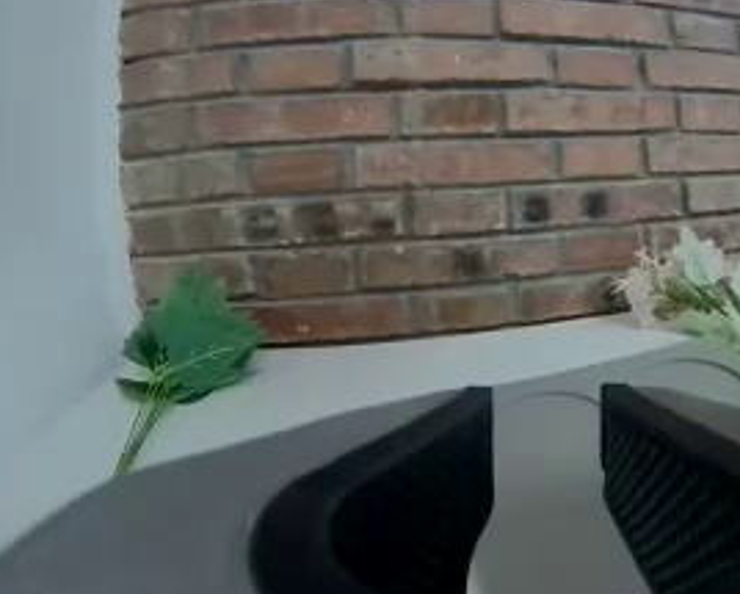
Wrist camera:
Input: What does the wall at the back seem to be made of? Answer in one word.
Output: Brick
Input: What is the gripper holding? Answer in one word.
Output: Nothing
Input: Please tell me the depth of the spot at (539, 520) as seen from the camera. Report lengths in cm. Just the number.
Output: 18.5
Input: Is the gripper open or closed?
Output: The gripper is open, with a gap between its two black fingers.
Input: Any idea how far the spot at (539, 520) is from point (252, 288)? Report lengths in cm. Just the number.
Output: 42.5
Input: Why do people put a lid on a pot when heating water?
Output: A lid keeps the heat in, so the water boils sooner.
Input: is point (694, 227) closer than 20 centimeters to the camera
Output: No
